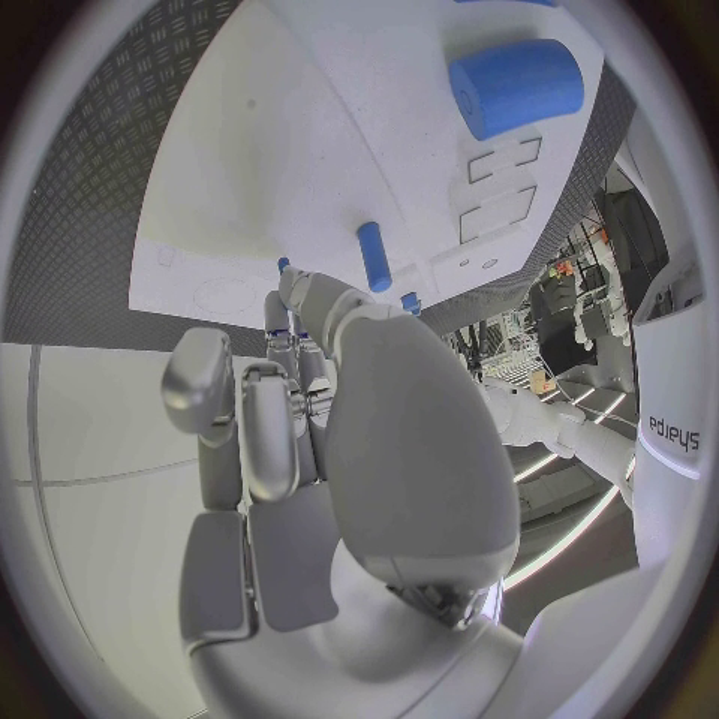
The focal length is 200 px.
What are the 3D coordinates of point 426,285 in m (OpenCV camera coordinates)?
(0.105, -0.082, 0.267)

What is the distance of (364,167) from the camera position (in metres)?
0.100

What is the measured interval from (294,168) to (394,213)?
0.081 m

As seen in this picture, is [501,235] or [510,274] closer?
[501,235]

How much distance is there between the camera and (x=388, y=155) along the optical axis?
94 millimetres

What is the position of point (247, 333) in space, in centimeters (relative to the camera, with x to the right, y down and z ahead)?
(-15.3, -3.0, 27.5)

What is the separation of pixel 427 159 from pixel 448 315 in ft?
1.368

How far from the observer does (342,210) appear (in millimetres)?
128

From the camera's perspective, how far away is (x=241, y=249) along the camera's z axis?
13.4 centimetres

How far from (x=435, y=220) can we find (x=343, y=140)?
0.339 ft

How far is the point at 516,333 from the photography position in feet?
7.608

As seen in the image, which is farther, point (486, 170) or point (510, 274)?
point (510, 274)

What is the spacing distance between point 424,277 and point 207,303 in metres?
0.257

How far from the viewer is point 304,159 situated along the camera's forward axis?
0.289ft

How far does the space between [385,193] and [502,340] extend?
2.616 metres

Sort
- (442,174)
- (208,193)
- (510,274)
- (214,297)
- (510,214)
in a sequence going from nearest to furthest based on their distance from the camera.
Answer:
(208,193)
(442,174)
(510,214)
(214,297)
(510,274)

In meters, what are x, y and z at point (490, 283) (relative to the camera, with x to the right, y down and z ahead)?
(0.272, -0.117, 0.331)

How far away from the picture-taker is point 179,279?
131mm

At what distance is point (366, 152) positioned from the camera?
0.091 metres

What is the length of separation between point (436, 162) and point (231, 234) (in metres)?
0.144

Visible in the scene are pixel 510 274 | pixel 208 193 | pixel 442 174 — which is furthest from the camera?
pixel 510 274

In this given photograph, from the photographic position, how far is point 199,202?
0.282 ft

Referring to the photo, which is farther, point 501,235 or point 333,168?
point 501,235
